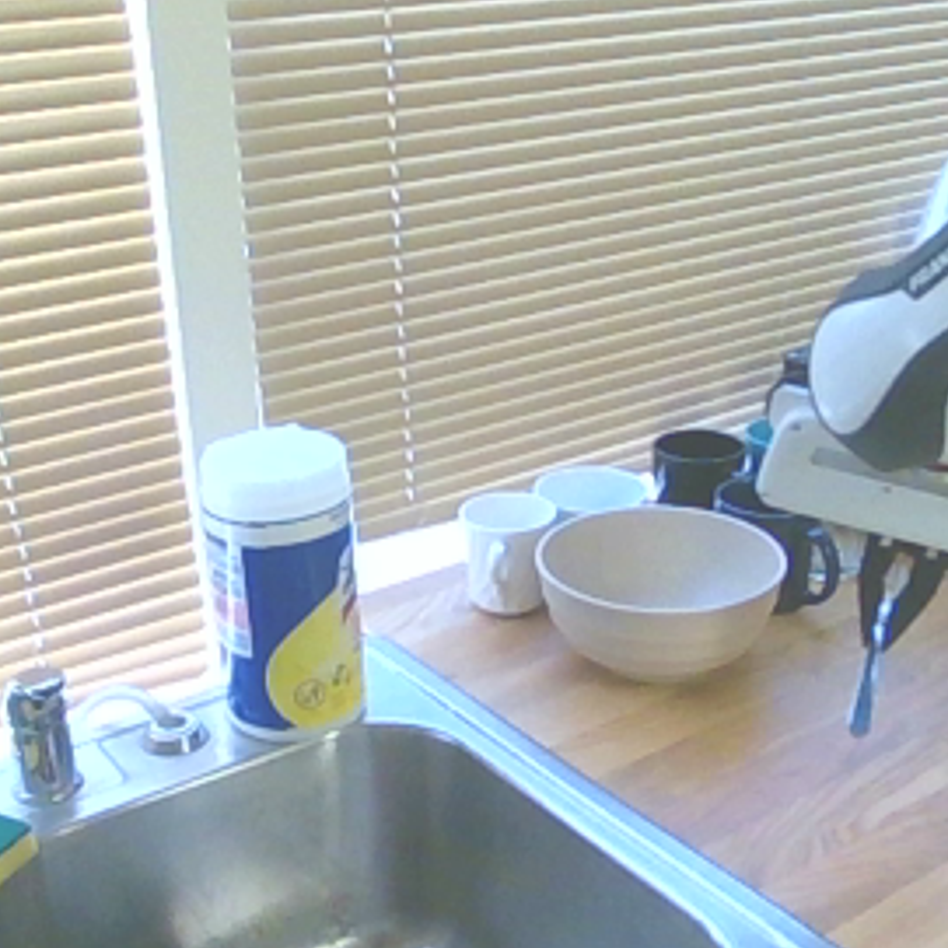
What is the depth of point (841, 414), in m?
0.675
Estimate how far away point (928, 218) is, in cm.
74.0
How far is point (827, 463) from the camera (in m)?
0.857
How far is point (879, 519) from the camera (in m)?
0.859
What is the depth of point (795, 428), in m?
0.850
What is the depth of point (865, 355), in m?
0.654
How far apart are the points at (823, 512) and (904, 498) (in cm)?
5.0
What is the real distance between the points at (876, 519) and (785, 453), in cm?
6.9
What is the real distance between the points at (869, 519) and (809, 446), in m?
0.061
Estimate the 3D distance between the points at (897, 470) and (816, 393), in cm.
5.4
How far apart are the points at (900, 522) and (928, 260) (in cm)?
27.9
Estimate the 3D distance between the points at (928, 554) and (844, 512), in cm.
5.8
